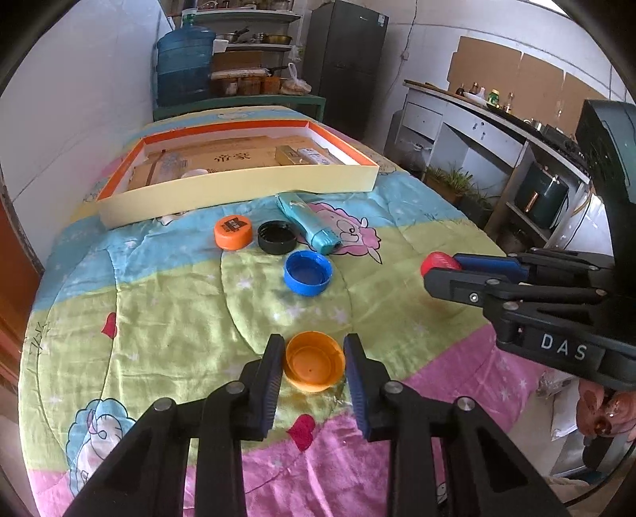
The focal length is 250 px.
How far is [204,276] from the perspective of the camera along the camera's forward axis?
6.03 inches

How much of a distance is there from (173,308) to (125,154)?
41.4 centimetres

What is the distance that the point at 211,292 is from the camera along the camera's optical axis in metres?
0.145

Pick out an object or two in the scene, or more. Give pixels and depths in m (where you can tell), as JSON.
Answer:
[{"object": "black cap", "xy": [277, 238], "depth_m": 0.181}, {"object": "red cap", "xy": [437, 263], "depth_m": 0.143}, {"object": "orange cap", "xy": [314, 362], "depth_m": 0.113}, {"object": "dark label", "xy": [232, 224], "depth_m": 0.175}, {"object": "white cap", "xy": [195, 173]}, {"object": "blue cap", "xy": [307, 273], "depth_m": 0.164}]

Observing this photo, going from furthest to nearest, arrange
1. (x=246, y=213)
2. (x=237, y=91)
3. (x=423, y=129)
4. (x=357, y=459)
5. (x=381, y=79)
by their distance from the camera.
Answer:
(x=381, y=79), (x=423, y=129), (x=237, y=91), (x=246, y=213), (x=357, y=459)

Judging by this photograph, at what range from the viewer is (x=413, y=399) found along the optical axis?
69 millimetres

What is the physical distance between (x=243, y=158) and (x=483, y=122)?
1199 mm

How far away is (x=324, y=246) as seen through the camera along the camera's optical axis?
176mm

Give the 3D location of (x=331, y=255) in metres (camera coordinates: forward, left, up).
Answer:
(0.183, -0.012, 0.016)

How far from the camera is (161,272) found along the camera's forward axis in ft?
0.486

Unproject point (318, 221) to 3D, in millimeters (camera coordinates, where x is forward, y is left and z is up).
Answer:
(193, -3, 45)

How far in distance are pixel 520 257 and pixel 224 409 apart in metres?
0.179

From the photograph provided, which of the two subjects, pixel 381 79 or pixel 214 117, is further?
pixel 381 79

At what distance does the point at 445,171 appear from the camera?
1.245m

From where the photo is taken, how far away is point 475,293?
0.106 meters

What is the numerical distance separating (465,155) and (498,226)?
1.988ft

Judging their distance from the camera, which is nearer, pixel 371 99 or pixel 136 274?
pixel 136 274

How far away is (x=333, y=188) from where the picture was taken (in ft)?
0.815
